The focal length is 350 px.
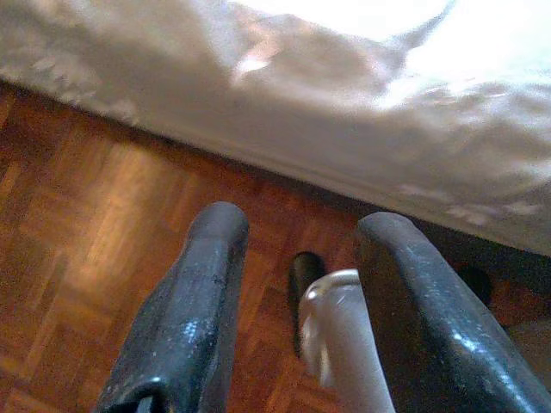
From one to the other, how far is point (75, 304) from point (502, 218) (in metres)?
0.746

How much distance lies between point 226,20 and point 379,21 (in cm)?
11.4

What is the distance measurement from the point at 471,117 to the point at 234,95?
190mm

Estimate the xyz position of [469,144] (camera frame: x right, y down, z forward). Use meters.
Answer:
(0.144, -0.049, 0.261)

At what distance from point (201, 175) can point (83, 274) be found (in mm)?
311

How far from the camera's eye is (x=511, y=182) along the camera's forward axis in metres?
0.275

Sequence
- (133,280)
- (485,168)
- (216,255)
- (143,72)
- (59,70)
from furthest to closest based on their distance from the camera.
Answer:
(133,280) → (59,70) → (143,72) → (485,168) → (216,255)

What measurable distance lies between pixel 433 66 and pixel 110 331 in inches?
28.19

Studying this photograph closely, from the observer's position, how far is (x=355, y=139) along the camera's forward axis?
0.974 feet

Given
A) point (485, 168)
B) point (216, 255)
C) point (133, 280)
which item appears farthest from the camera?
point (133, 280)

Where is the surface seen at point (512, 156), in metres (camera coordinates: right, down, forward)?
(0.175, -0.040, 0.257)

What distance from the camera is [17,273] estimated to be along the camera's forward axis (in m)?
0.708

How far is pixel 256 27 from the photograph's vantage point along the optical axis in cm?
26.1

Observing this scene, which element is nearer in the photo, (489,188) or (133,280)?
(489,188)

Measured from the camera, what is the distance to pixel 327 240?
0.653 metres

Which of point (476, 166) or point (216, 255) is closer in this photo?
point (216, 255)

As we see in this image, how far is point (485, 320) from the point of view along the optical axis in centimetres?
6.0

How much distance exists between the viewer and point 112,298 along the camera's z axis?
0.681m

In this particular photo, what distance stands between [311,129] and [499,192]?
0.168 meters

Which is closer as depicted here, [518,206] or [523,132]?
[523,132]

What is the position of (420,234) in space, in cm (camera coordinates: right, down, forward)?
(3.4, 0.6, 8.3)

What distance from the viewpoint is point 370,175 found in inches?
13.65

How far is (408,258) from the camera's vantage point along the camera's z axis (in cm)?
7.2
